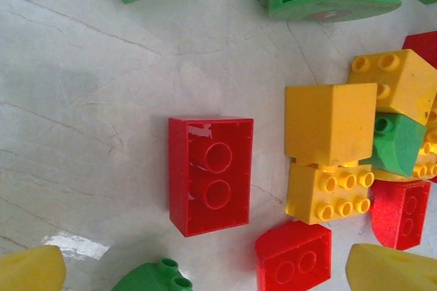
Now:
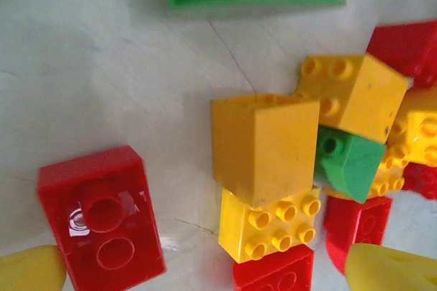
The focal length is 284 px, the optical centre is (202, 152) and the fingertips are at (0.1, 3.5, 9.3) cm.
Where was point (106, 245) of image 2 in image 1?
[213, 185]
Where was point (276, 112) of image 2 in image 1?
[348, 88]
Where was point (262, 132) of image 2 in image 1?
[337, 102]
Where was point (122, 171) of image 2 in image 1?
[237, 125]
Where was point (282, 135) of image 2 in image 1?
[351, 106]
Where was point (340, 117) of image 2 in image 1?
[392, 98]
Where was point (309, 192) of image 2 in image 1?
[364, 166]
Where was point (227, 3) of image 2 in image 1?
out of view
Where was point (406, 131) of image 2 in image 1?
out of view
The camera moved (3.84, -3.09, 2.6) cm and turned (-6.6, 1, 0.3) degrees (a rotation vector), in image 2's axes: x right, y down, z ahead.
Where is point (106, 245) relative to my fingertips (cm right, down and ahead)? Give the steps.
Match in image 1: (213, 185)
Lens distortion: small
With the camera's turn undone = (213, 185) rotated by (6.6, -1, -0.3) degrees = (208, 152)
Disparity in x = 208 − 106 = 102 px
Pixels from centre = 208 − 202 = 6 px
Depth = (focal length × move right − pixels from centre × move ahead) / disparity = (284 × 3.84 − 6 × 2.6) / 102 = (1090.56 − 15.6) / 102 = 1074.96 / 102 = 10.5 cm
Right of the camera = (x − centre x) × depth / focal length = (106 − 202) × 10.5 / 284 = -3.5 cm
Down from the camera = (y − centre y) × depth / focal length = (245 − 152) × 10.5 / 284 = 3.4 cm
Offset = (right, down, depth) − fingertips = (-3.5, 3.4, 10.5) − (0.1, 3.5, 9.3) = (-3.6, -0.1, 1.2) cm
Is that point where the fingertips would close? maybe
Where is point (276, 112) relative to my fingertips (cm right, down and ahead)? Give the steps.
Match in image 1: (348, 88)
Lens distortion: small
With the camera's turn undone = (348, 88) rotated by (6.6, -1, -0.3) degrees = (346, 53)
Disparity in x = 346 − 276 = 70 px
Pixels from centre = 346 − 202 = 144 px
Depth = (focal length × move right − pixels from centre × move ahead) / disparity = (284 × 3.84 − 144 × 2.6) / 70 = (1090.56 − 374.4) / 70 = 716.16 / 70 = 10.2 cm
Right of the camera = (x − centre x) × depth / focal length = (276 − 202) × 10.2 / 284 = 2.7 cm
Down from the camera = (y − centre y) × depth / focal length = (112 − 152) × 10.2 / 284 = -1.4 cm
Offset = (right, down, depth) − fingertips = (2.7, -1.4, 10.2) − (0.1, 3.5, 9.3) = (2.6, -4.9, 0.9) cm
Is that point where the fingertips would close? no
